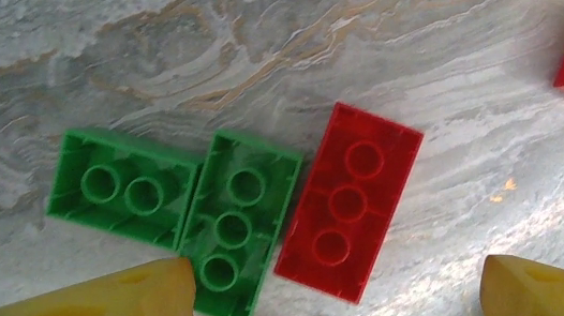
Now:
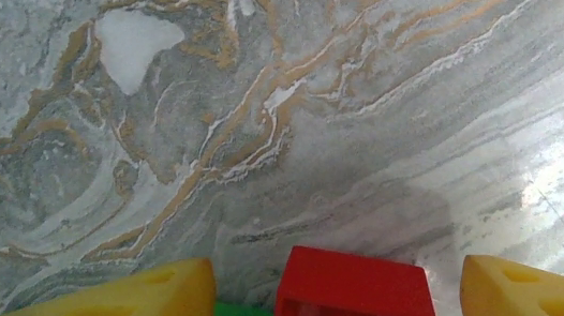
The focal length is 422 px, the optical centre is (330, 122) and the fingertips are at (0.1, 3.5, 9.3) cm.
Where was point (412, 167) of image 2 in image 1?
[410, 82]
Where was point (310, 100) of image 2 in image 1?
[359, 29]
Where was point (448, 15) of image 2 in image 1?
out of view
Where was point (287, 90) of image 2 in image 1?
[346, 20]
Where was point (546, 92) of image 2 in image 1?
[493, 52]
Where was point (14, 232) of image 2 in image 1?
[136, 77]
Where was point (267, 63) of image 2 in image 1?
[338, 2]
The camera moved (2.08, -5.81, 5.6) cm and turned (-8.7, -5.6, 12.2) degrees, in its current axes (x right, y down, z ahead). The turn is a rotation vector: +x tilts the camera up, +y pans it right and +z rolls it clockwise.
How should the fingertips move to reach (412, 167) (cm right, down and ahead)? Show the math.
In image 1: (410, 82)
Lens distortion: small
With the camera's turn undone = (410, 82) rotated by (8.7, 5.6, -12.2) degrees = (439, -7)
Shift in y = -7 - 167 = -174 px
Pixels from centre = -7 - 122 = -129 px
Depth = (focal length * move down - pixels from centre * move ahead) / shift = (422 * (-5.81) - (-129) * 5.6) / (-174) = (-2451.82 - (-722.4)) / (-174) = -1729.42 / (-174) = 9.9 cm
Right of the camera = (x - centre x) * depth / focal length = (412 - 330) * 9.9 / 422 = 1.9 cm
Down from the camera = (y - centre y) * depth / focal length = (167 - 122) * 9.9 / 422 = 1.1 cm
From the fingertips = (right, down, depth) - fingertips = (1.9, 1.1, 9.9) - (0.1, 3.5, 9.3) = (1.8, -2.4, 0.6) cm
If I closed now, would that point be between the fingertips? no
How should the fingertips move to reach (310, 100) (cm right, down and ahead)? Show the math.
In image 1: (359, 29)
Lens distortion: small
With the camera's turn undone = (359, 29) rotated by (8.7, 5.6, -12.2) degrees = (374, -51)
Shift in y = -51 - 100 = -151 px
Pixels from centre = -51 - 122 = -173 px
Depth = (focal length * move down - pixels from centre * move ahead) / shift = (422 * (-5.81) - (-173) * 5.6) / (-151) = (-2451.82 - (-968.8)) / (-151) = -1483.02 / (-151) = 9.8 cm
Right of the camera = (x - centre x) * depth / focal length = (310 - 330) * 9.8 / 422 = -0.5 cm
Down from the camera = (y - centre y) * depth / focal length = (100 - 122) * 9.8 / 422 = -0.5 cm
From the fingertips = (right, down, depth) - fingertips = (-0.5, -0.5, 9.8) - (0.1, 3.5, 9.3) = (-0.6, -4.0, 0.5) cm
If I closed now, would that point be between the fingertips? no
